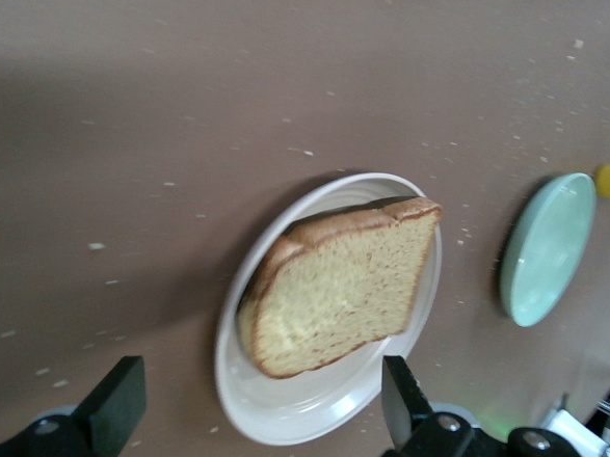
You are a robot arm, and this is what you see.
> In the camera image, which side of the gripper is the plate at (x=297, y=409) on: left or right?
right
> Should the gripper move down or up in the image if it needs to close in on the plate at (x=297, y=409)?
down
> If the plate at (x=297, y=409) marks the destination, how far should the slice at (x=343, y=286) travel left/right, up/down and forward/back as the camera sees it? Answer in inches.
left: 1.1 inches / down: 3.8 inches / forward: 1.4 inches
